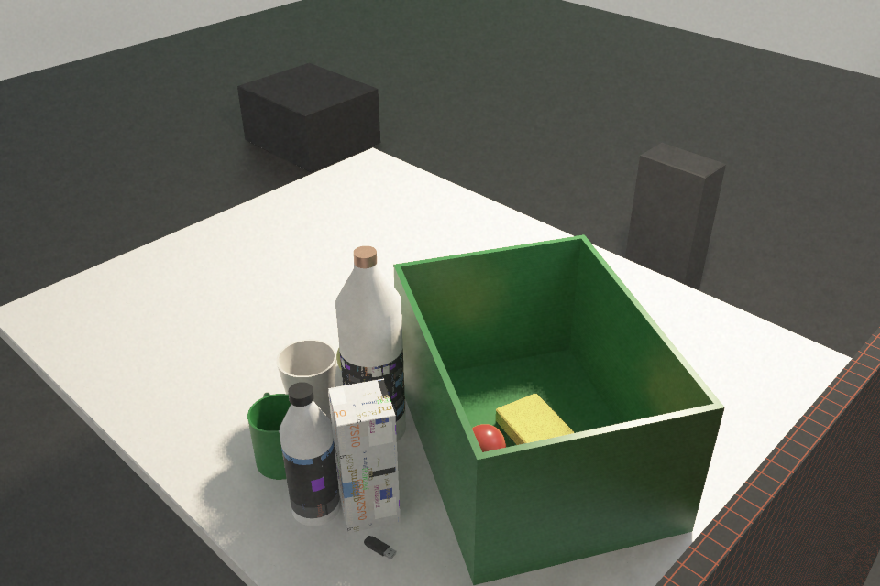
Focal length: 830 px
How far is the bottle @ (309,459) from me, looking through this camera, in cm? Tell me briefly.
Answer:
Somewhere near 102.8 cm.
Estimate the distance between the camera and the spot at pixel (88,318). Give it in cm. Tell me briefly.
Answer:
Maybe 147.7 cm.
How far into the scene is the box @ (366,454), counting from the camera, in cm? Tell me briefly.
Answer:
I'd estimate 101.6 cm.
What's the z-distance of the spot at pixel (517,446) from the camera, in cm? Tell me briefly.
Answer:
Roughly 91.4 cm.
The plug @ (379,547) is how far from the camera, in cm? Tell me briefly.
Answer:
Roughly 106.1 cm from the viewpoint.
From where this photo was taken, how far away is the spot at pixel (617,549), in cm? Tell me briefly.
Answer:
Somewhere near 106.6 cm.
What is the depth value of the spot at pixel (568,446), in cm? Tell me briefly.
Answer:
Roughly 92.6 cm.
